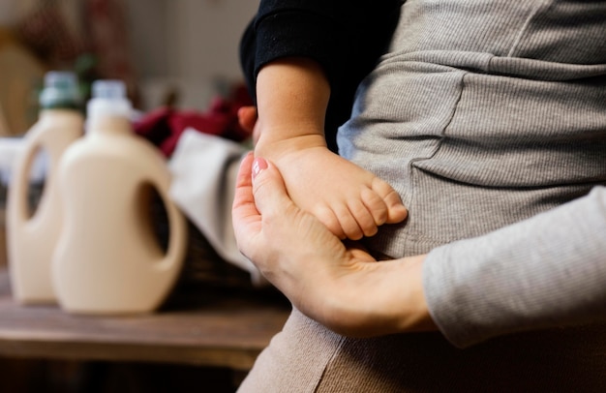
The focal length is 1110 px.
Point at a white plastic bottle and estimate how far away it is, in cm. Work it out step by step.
Location: (114, 216)
Edge pixels: (110, 80), (116, 313)
Span in the image = sqrt((116 - 110)^2 + (313 - 80)^2) = 233 px
Physical span: about 26.3 cm
Distance from the camera = focal length * physical span / span in the image = 1110 * 26.3 / 233 = 125.3 cm
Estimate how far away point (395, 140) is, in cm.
80.0
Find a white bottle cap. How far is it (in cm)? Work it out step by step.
Location: (108, 100)
Edge pixels: (90, 99), (130, 101)
Span in the image = sqrt((130 - 90)^2 + (101 - 99)^2) = 40 px
Physical span: about 4.7 cm
Distance from the camera = focal length * physical span / span in the image = 1110 * 4.7 / 40 = 130.4 cm
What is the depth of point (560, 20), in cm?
77.5
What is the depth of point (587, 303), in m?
0.713
